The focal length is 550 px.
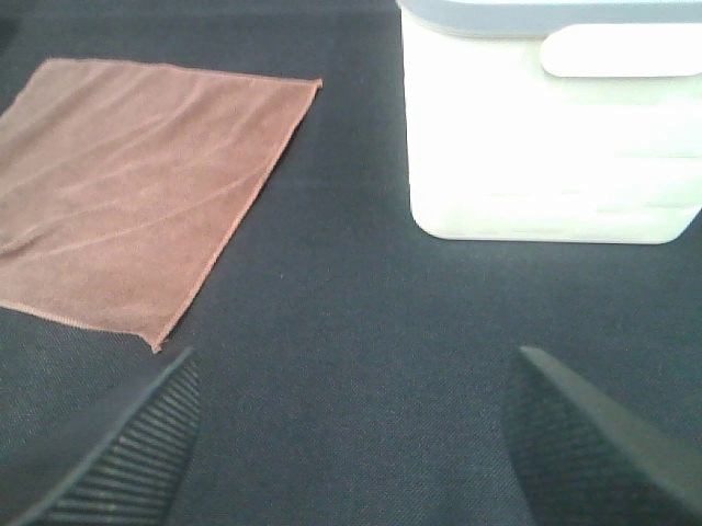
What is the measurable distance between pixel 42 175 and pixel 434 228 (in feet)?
1.182

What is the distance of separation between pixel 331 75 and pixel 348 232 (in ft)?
0.709

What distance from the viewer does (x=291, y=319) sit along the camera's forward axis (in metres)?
0.401

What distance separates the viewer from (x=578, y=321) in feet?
1.279

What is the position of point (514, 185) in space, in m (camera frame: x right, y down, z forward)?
(0.109, -0.039, 0.365)

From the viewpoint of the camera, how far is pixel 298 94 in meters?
0.560

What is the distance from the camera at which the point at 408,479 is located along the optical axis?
1.071ft

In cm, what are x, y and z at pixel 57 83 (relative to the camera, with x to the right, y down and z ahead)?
(-31.9, -17.4, 60.1)

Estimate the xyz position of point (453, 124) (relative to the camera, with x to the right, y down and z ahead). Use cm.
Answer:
(5.9, -7.0, 32.0)

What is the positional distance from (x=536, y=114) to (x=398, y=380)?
0.189 m

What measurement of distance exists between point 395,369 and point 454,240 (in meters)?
0.123

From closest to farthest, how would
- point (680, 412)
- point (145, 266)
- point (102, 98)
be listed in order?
point (680, 412) < point (145, 266) < point (102, 98)

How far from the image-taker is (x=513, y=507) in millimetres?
314

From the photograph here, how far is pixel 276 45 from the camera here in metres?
0.620

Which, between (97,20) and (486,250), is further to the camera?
(97,20)

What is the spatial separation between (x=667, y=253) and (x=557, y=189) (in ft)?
0.415

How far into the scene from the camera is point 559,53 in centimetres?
26.6

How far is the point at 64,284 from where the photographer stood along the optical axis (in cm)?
43.1

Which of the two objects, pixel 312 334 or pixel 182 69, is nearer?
pixel 312 334

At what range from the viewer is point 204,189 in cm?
48.8

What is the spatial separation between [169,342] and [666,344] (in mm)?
345

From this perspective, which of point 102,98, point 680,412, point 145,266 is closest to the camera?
point 680,412

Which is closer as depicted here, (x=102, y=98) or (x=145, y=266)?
(x=145, y=266)
